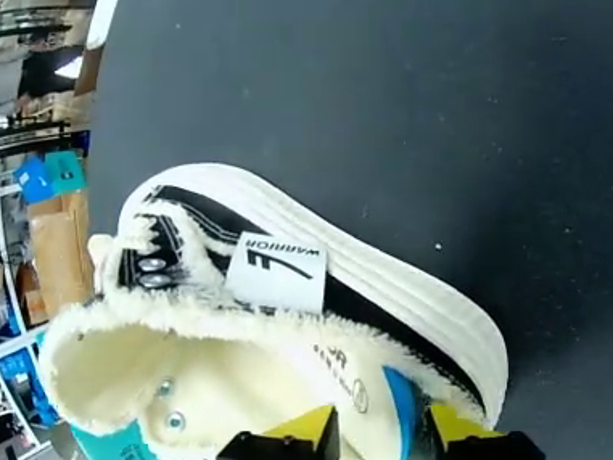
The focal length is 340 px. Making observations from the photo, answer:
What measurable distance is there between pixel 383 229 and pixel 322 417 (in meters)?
0.084

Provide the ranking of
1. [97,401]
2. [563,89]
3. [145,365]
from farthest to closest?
1. [145,365]
2. [97,401]
3. [563,89]

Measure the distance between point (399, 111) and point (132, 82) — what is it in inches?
12.26

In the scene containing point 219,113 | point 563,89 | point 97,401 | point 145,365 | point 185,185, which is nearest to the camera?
point 563,89

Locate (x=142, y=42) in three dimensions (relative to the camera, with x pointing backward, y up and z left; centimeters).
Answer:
(-29.1, 20.1, 18.4)

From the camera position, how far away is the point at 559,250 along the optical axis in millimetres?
97

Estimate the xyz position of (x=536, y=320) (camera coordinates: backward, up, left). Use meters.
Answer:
(-0.105, -0.034, -0.088)

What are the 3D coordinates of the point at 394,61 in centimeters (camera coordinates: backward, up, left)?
(-12.9, 7.3, -3.4)

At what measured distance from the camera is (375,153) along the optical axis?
0.142 metres

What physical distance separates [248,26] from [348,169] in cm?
12.1

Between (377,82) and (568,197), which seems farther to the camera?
(377,82)

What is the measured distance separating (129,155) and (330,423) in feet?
1.103

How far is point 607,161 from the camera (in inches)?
3.19

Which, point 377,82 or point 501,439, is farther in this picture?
point 377,82

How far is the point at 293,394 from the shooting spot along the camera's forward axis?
0.133 metres

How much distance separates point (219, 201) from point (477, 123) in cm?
12.0

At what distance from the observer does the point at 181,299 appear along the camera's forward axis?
9.6 centimetres

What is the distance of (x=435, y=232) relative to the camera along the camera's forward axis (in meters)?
0.129

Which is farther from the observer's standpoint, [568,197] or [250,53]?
[250,53]

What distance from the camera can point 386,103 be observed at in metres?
0.135

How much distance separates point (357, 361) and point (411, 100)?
0.103 meters

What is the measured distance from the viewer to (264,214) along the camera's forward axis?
154 millimetres

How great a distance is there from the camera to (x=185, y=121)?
237mm
